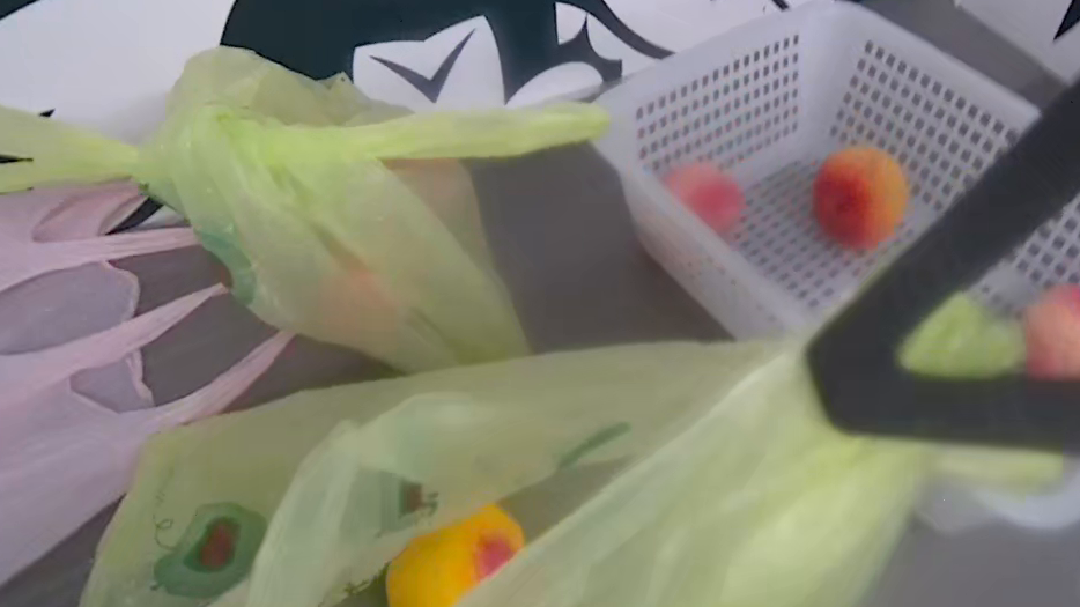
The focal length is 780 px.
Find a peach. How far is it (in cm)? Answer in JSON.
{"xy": [862, 193], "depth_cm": 53.4}
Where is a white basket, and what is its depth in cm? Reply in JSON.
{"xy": [822, 78], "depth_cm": 61.8}
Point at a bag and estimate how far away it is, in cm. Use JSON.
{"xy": [307, 184], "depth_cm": 37.8}
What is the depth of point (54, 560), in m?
0.395
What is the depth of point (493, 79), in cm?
66.3
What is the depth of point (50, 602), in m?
0.381
